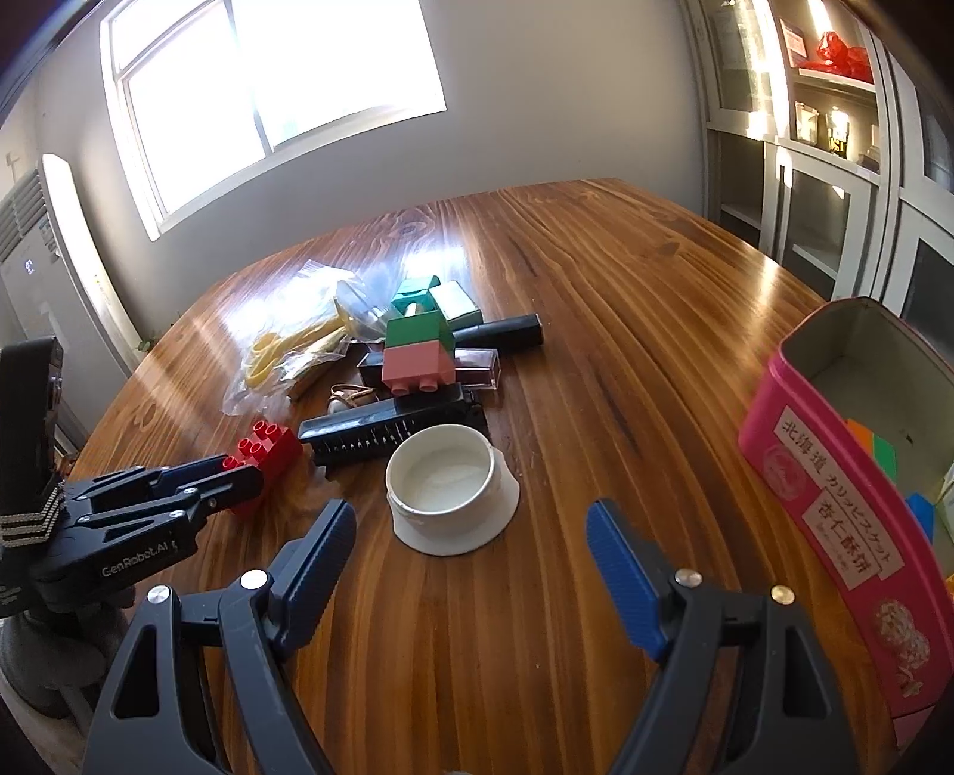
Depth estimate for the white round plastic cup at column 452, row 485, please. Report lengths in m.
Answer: 0.164 m
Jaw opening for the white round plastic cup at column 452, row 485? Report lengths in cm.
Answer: 5.7 cm
